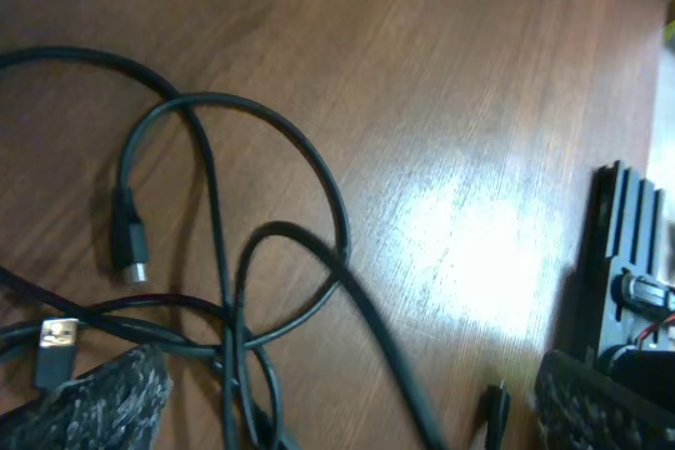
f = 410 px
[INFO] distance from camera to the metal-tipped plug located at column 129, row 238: 208 millimeters.
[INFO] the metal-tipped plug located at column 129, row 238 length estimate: 52 millimeters.
